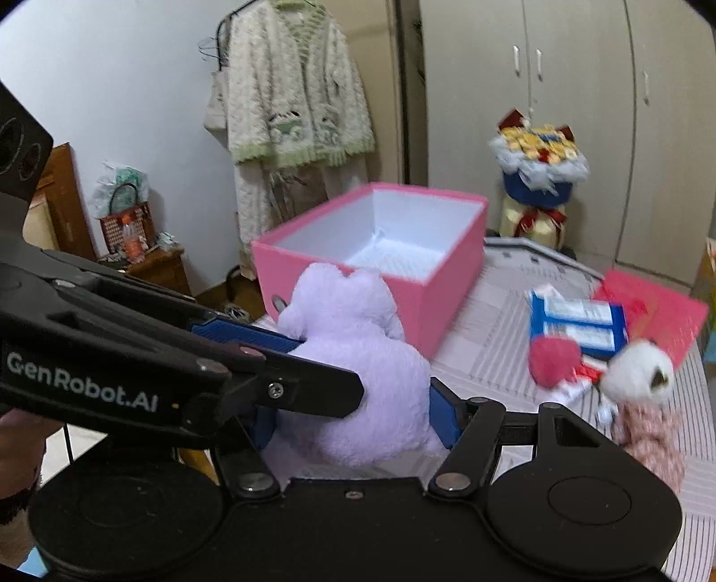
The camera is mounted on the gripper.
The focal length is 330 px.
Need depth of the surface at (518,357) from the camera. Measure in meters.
0.343 meters.
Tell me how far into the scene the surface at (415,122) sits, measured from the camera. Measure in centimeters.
114.1 centimeters.
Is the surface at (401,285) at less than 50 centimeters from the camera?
Yep.
